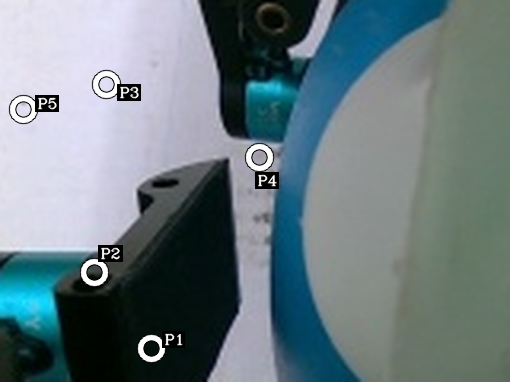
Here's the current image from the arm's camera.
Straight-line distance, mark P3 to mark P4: 3.6 inches.
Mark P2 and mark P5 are 13.1 inches apart.
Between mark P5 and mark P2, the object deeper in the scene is mark P5.
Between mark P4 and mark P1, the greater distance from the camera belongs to mark P4.
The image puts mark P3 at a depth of 15.3 inches.
